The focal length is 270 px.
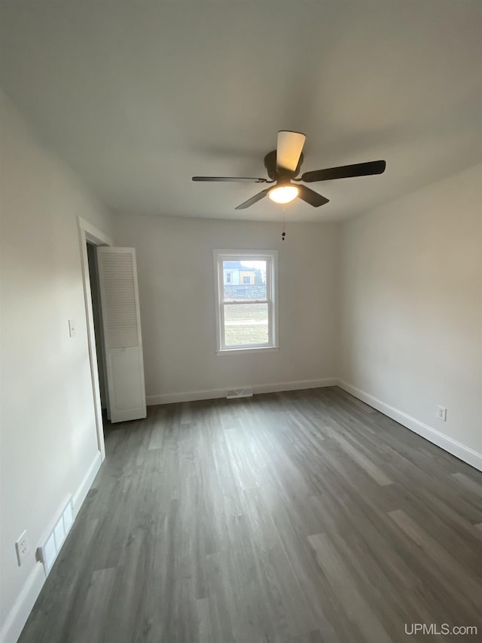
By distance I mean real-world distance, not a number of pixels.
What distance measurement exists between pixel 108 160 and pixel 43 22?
1048mm

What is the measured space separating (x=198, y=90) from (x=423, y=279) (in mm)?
2572

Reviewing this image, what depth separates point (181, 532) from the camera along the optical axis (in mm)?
1707

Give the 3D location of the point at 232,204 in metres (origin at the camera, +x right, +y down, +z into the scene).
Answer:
(-0.10, -1.30, 2.98)

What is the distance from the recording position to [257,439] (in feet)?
9.05

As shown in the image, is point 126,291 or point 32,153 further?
point 126,291

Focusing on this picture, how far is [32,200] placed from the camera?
4.98 feet

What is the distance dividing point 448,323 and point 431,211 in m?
1.08

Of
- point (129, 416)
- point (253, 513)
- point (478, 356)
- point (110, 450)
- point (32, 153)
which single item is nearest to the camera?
point (32, 153)

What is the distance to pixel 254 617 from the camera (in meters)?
1.25

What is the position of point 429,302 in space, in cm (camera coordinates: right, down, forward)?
(187, -19, 265)

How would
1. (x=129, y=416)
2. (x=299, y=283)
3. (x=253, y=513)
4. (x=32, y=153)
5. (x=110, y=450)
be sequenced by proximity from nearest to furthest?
(x=32, y=153)
(x=253, y=513)
(x=110, y=450)
(x=129, y=416)
(x=299, y=283)

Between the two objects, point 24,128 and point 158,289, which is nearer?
point 24,128

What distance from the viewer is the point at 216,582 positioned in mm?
1405

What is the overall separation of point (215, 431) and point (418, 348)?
2339mm

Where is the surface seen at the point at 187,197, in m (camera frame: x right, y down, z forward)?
(-0.55, -1.28, 2.75)

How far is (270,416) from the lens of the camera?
3.26 metres

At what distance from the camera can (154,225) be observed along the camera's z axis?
3.44 metres

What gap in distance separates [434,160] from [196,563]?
322cm

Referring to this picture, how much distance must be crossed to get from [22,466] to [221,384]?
267 cm

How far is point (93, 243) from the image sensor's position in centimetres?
281

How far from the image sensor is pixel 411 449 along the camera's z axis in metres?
2.54

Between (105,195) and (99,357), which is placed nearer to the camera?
(105,195)
